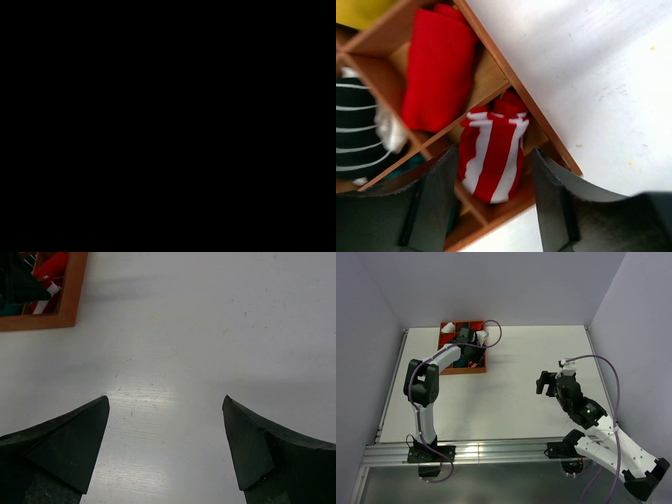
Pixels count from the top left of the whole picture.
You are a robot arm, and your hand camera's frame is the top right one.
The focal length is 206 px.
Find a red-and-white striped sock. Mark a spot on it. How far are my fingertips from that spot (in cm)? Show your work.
Where the fingertips would meet: pixel (495, 151), depth ≈ 14.9 cm
Red-and-white striped sock: pixel (491, 168), depth ≈ 16.1 cm
Forward = object depth - fingertip depth = 16.1 - 14.9 = 1.2 cm
Right of the fingertips ≈ -0.3 cm
Down from the fingertips ≈ 1.4 cm
Straight-line distance = √(forward² + right² + down²) = √(1.2² + (-0.3)² + 1.4²) = 1.9 cm
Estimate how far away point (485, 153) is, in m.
0.156
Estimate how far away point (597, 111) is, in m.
0.192
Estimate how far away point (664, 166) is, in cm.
20.3
